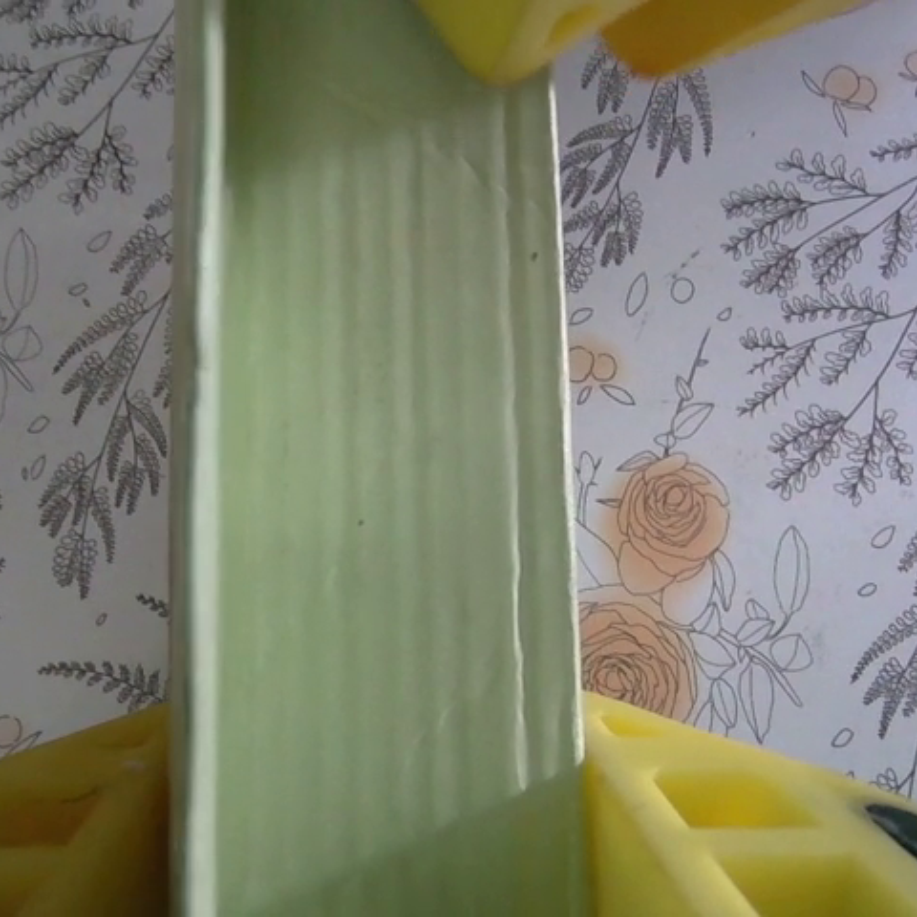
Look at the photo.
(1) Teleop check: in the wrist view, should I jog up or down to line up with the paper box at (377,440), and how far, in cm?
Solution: Looks like 4.2 centimetres up.
